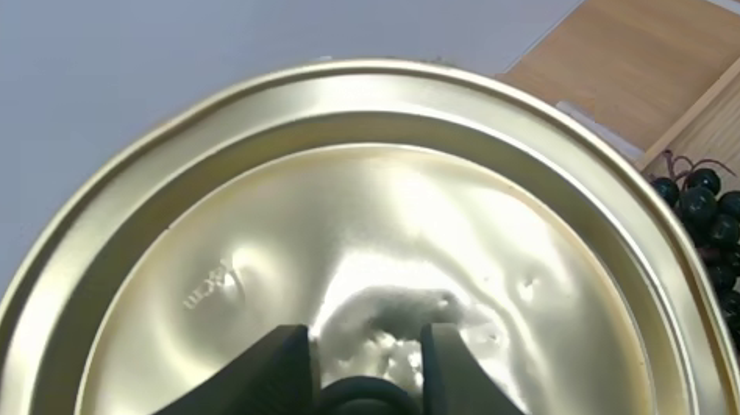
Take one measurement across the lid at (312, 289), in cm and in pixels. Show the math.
Real size ≈ 15.7 cm
Edge pixels: (27, 260), (724, 331)
Size in pixels = √((724 - 27)² + (331 - 260)²) = 701 px
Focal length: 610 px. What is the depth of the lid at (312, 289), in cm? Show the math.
Depth = focal length · real size / size in pixels = 610 · 15.7 / 701 = 13.7 cm
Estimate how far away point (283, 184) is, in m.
0.151
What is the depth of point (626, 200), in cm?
14.3
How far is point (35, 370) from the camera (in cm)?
13.2
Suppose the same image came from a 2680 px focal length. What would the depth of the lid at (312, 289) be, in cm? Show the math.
Depth = focal length · real size / size in pixels = 2680 · 15.7 / 701 = 60.0 cm
